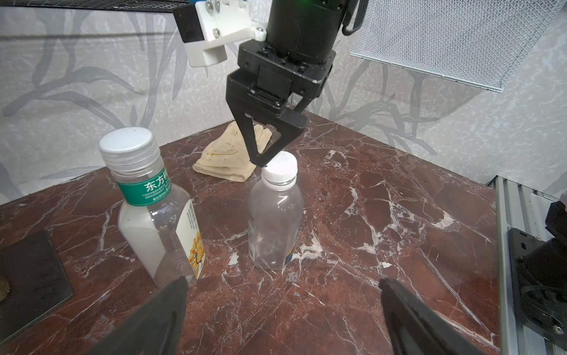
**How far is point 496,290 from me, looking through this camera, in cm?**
It's roughly 31.3 cm from the lens.

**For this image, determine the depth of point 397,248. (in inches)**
I'd say 13.9 in.

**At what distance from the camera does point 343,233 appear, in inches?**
The depth is 14.5 in.

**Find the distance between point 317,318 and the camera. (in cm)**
Somewhere near 26.4 cm.

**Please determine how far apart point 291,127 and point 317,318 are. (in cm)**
My estimate is 24.1 cm.

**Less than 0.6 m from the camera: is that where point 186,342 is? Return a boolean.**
true

